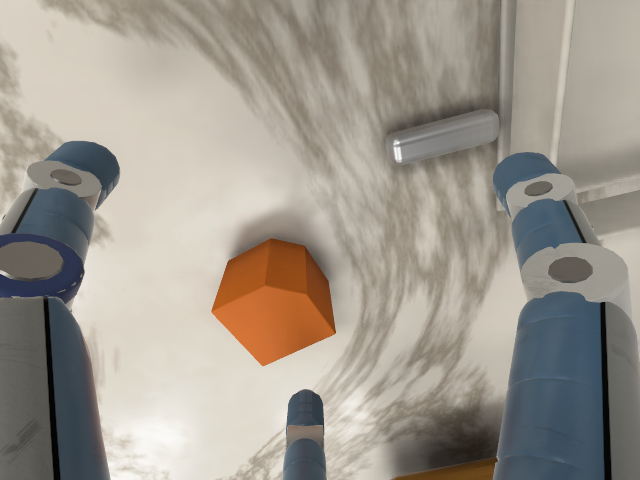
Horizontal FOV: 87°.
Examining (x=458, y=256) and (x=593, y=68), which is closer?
(x=593, y=68)

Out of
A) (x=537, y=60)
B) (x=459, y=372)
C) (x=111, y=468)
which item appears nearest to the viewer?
(x=537, y=60)

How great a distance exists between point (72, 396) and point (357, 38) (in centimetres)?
15.6

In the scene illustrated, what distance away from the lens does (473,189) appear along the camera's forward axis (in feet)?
0.603

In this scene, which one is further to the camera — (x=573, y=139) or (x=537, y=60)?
(x=573, y=139)

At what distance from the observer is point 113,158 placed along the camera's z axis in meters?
0.109

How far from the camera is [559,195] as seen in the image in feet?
0.287

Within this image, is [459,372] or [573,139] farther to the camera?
[459,372]

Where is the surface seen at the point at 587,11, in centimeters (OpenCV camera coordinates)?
(11.4, -9.7, 14.3)

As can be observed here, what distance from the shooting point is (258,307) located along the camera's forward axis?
0.515 ft

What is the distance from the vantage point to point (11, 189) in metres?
0.168

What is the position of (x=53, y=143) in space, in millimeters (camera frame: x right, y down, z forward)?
(-126, -46, 159)

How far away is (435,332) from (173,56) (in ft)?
0.727

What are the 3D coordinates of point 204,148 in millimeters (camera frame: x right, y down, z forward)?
(-56, -45, 164)

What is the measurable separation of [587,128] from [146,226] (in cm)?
23.2

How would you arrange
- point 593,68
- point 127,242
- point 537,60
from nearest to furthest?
point 537,60, point 593,68, point 127,242

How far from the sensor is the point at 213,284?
0.203 m

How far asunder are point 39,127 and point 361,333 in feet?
0.687

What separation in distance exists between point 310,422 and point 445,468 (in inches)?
7.09

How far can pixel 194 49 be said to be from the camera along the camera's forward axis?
0.144 m

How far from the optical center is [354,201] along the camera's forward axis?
183 mm

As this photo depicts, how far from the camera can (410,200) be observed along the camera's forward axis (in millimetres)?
185
